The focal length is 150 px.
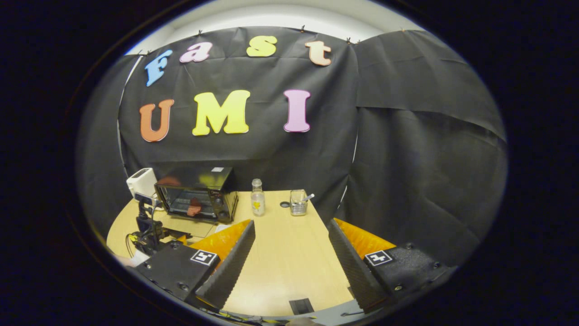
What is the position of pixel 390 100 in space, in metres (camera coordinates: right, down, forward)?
(0.561, -0.418, 0.583)

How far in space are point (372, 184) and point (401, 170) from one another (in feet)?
0.795

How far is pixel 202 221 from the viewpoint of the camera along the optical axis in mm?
516

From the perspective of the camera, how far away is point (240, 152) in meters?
0.831

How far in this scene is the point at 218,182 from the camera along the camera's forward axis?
49.2 cm

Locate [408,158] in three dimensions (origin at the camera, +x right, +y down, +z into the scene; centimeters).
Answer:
(59.1, -4.5, 53.9)

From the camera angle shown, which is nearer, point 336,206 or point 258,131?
point 258,131

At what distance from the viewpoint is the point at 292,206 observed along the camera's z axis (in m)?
0.612

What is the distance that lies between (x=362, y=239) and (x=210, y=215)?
608 millimetres

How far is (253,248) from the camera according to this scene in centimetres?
41.4

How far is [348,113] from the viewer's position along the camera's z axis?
862mm

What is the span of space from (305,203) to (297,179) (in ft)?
1.135

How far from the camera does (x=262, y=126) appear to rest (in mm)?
807

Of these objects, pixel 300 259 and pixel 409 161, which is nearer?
pixel 300 259

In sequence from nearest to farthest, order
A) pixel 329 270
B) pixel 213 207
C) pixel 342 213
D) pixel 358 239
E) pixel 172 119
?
pixel 358 239 → pixel 329 270 → pixel 213 207 → pixel 172 119 → pixel 342 213

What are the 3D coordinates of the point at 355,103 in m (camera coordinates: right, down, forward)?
(0.456, -0.498, 0.845)

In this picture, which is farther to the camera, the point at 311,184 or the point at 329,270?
the point at 311,184

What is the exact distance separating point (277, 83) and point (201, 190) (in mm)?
771

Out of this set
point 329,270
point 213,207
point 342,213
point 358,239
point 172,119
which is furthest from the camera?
point 342,213

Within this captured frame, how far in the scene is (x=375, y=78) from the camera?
627 millimetres

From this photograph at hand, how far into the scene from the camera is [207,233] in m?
0.454

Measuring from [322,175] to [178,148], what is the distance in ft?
3.177

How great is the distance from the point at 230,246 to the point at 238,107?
84.6 centimetres
